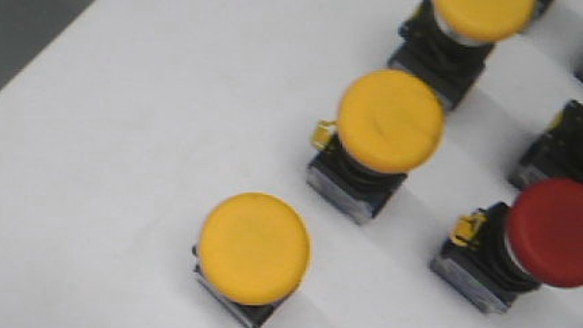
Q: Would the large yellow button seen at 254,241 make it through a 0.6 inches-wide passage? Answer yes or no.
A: no
